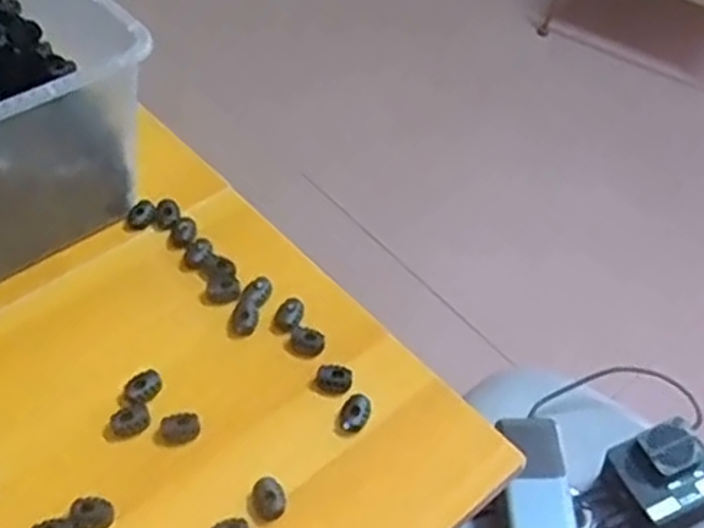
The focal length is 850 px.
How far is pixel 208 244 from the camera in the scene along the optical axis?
1.956ft

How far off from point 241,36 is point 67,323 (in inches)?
58.66

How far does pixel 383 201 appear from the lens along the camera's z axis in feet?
7.096

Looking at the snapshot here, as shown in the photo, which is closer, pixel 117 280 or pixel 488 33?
pixel 117 280

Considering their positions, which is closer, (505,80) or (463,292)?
(505,80)

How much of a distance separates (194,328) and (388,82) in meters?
1.465

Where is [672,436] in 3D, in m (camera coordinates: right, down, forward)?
(0.256, 0.137, 0.668)

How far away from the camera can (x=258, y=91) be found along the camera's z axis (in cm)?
203.1

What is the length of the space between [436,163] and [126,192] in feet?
4.903

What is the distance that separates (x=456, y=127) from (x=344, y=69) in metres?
0.291

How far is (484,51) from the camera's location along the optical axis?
174.9cm

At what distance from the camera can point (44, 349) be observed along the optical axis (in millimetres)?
540

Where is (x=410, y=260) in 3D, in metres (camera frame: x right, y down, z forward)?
(0.153, -0.010, 2.228)

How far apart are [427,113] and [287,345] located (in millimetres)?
1468

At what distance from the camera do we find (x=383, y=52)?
188.7 centimetres

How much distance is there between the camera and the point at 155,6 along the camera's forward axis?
186.0 cm

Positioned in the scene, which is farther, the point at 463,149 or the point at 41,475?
the point at 463,149

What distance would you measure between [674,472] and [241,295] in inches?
14.36

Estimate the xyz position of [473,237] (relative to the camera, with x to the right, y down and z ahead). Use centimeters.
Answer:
(31.0, -6.8, 215.5)

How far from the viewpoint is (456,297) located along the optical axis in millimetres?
2260

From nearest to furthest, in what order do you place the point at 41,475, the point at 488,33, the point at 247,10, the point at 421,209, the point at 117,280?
the point at 41,475
the point at 117,280
the point at 488,33
the point at 247,10
the point at 421,209

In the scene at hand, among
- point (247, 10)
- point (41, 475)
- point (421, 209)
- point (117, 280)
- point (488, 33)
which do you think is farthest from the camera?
point (421, 209)

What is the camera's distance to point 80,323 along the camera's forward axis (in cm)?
55.4
